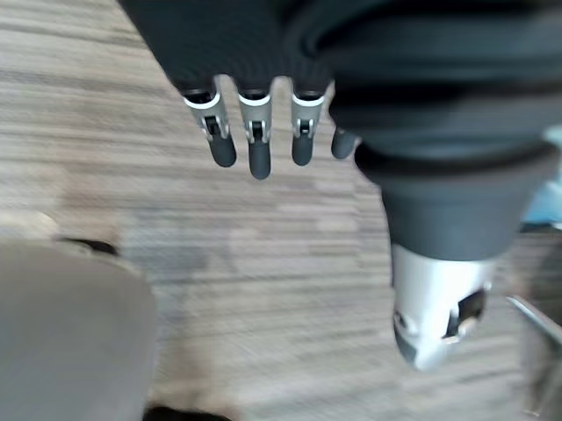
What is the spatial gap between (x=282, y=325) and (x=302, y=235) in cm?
20.2

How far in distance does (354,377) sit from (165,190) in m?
0.580

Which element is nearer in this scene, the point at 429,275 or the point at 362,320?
the point at 429,275

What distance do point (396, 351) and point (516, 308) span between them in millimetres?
433

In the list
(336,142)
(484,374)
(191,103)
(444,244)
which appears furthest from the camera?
(484,374)

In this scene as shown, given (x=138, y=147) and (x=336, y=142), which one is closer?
(x=336, y=142)

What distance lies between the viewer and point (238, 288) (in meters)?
0.556

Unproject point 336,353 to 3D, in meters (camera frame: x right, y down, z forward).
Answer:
(0.107, 0.302, 0.590)

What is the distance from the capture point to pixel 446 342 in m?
0.085

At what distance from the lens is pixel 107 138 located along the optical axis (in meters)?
0.538

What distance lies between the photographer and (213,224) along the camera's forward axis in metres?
0.566

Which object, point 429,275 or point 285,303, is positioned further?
point 285,303

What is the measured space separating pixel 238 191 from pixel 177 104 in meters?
0.236

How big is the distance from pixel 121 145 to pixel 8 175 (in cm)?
19.8

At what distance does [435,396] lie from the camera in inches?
25.42

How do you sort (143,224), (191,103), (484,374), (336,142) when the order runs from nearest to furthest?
1. (191,103)
2. (336,142)
3. (143,224)
4. (484,374)

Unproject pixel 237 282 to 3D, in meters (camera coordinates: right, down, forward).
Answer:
(-0.109, 0.136, 0.558)

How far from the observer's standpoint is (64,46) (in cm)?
54.9

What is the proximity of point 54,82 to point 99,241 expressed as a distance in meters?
0.340

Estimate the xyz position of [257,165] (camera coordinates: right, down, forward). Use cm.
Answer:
(-2.0, -3.4, 17.0)

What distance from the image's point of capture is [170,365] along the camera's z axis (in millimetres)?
497

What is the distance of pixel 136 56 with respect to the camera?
1.927 ft

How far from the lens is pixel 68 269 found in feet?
0.534
